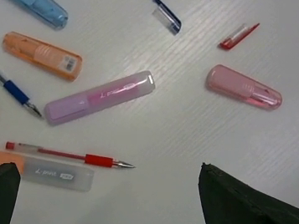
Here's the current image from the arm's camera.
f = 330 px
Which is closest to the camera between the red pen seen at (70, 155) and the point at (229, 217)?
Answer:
point at (229, 217)
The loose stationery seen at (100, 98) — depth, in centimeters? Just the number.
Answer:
33.9
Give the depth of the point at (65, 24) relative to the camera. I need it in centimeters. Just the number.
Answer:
34.9
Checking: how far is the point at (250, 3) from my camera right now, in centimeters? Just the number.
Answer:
38.4
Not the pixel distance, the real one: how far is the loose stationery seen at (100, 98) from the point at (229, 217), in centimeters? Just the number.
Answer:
24.8
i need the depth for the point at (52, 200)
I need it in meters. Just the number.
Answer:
0.336
